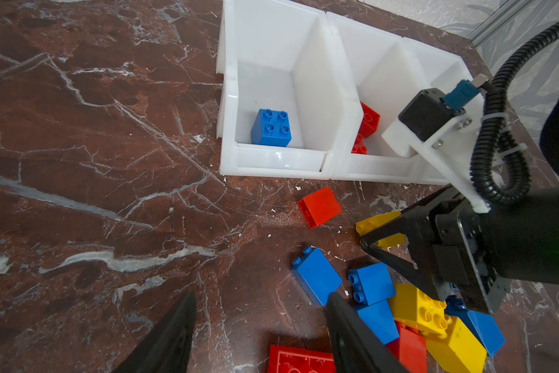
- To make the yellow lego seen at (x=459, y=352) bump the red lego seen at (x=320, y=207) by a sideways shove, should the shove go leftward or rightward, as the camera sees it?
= leftward
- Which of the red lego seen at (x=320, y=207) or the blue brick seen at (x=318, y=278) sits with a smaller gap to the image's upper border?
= the red lego
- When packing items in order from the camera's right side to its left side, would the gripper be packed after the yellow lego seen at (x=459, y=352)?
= yes
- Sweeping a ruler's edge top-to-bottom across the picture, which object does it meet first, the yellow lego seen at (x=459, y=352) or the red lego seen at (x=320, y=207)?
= the red lego
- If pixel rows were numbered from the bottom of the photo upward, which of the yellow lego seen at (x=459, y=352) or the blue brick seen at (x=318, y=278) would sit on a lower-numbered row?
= the yellow lego
